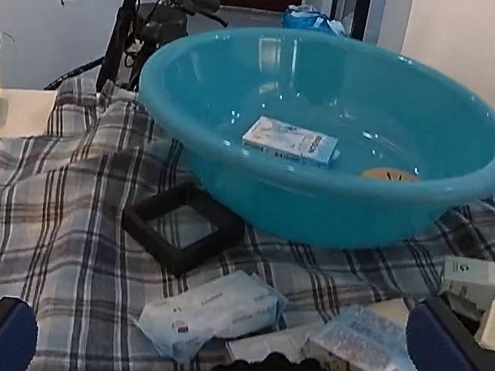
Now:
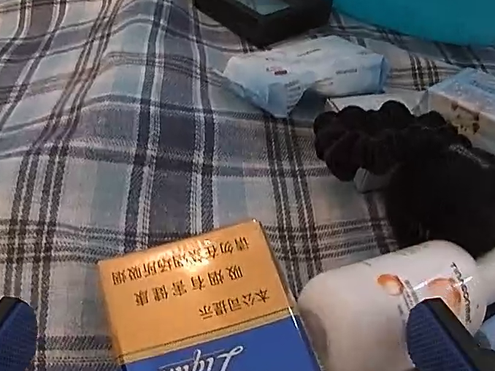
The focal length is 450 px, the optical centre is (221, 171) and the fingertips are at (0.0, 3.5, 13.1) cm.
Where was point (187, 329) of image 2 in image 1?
out of view
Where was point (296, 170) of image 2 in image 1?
out of view
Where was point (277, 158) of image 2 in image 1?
out of view
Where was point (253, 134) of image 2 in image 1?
out of view
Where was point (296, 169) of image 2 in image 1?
out of view
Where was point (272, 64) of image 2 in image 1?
[178, 318]
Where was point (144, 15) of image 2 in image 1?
[75, 256]
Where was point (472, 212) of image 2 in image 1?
out of view
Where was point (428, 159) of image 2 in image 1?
out of view
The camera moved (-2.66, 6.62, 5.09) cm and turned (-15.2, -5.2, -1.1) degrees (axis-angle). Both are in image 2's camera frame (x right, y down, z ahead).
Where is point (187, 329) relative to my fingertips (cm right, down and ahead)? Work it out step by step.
In image 1: out of view, so can't triangulate
Depth ≈ 11.8 cm
Right of the camera ≈ -0.9 cm
Down from the camera ≈ 4.3 cm
From the fingertips = (right, down, depth) - fingertips = (-0.9, 4.3, 11.8) - (0.0, 3.5, 13.1) = (-0.9, 0.8, -1.3) cm
If I closed now, would that point be between the fingertips? yes
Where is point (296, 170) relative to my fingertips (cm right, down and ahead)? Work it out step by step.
In image 1: out of view, so can't triangulate
Depth ≈ 20.0 cm
Right of the camera = (x - centre x) × depth / focal length = (296 - 221) × 20.0 / 450 = 3.3 cm
Down from the camera = (y - centre y) × depth / focal length = (170 - 171) × 20.0 / 450 = 0.0 cm
From the fingertips = (right, down, depth) - fingertips = (3.3, 0.0, 20.0) - (0.0, 3.5, 13.1) = (3.3, -3.5, 6.9) cm
If I closed now, would that point be between the fingertips? no
